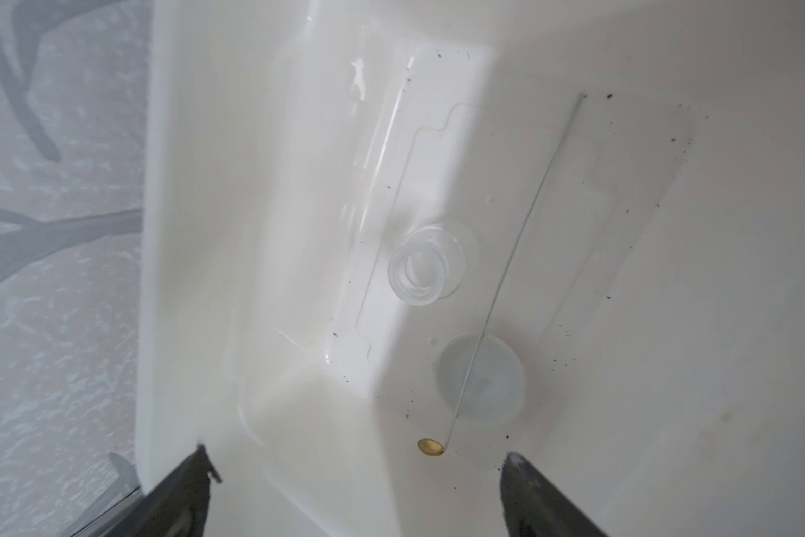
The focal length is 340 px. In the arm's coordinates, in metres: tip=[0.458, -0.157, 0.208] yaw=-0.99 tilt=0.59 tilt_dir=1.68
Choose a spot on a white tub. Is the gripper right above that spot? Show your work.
White tub: pixel (675, 286)
Going straight down, the gripper lands at: (484, 299)
Gap right in the picture ≈ 0.106 m
Gap up in the picture ≈ 0.021 m
Picture right, in the arm's axes = (cos(yaw), sin(yaw)) = (cos(-0.99), sin(-0.99)) = (0.549, -0.836)
Picture up, in the arm's axes = (-sin(yaw), cos(yaw)) = (0.836, 0.549)
Move = gap right × picture right + gap up × picture up = 0.106 × (0.549, -0.836) + 0.021 × (0.836, 0.549) = (0.076, -0.077) m
Goal = tip + move = (0.458, -0.157) + (0.076, -0.077) = (0.534, -0.234) m
Length of the move = √(0.076² + (-0.077)²) = 0.108 m
Lined up (within 0.02 m)? 0.108 ≥ 0.02, so no
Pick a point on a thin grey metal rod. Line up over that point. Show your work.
Thin grey metal rod: pixel (579, 94)
Going straight down, the gripper lands at: (484, 299)
Gap right in the picture ≈ 0.046 m
Gap up in the picture ≈ 0.127 m
Picture right, in the arm's axes = (cos(yaw), sin(yaw)) = (cos(-0.99), sin(-0.99)) = (0.549, -0.836)
Picture up, in the arm's axes = (-sin(yaw), cos(yaw)) = (0.836, 0.549)
Move = gap right × picture right + gap up × picture up = 0.046 × (0.549, -0.836) + 0.127 × (0.836, 0.549) = (0.131, 0.031) m
Goal = tip + move = (0.458, -0.157) + (0.131, 0.031) = (0.589, -0.126) m
Length of the move = √(0.131² + 0.031²) = 0.135 m
Lined up before the move (within 0.02 m)? 0.135 ≥ 0.02, so no
